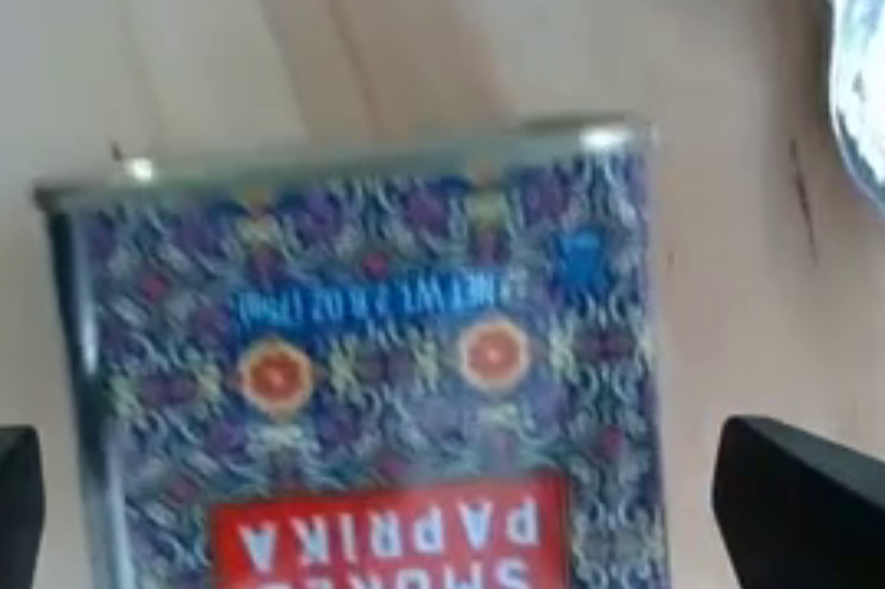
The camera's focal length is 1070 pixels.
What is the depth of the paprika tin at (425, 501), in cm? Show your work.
True size ≈ 6.0 cm
Edges: (94, 534), (660, 478)
Size in pixels = √((660 - 94)² + (534 - 478)²) = 569 px
Depth = focal length × true size / size in pixels = 1070 × 6.0 / 569 = 11.3 cm
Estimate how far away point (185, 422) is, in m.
0.111
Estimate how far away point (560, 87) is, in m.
0.147
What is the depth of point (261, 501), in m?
0.112
